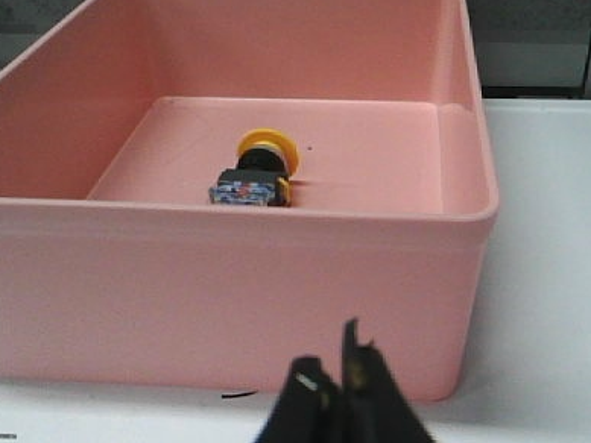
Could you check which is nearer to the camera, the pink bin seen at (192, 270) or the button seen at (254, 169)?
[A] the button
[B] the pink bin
B
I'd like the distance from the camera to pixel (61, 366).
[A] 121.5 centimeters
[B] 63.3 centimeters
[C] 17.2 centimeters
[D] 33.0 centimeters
D
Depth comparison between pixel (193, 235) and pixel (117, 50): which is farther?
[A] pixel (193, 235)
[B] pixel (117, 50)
B
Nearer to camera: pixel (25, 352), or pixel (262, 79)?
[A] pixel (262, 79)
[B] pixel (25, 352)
B
